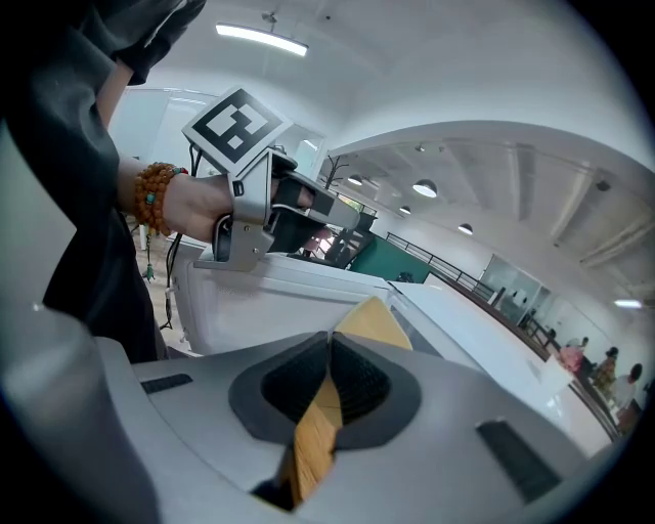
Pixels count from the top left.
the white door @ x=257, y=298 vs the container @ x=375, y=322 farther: The white door
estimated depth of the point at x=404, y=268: 102 cm
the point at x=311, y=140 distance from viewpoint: 280 cm
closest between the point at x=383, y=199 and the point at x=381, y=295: The point at x=381, y=295
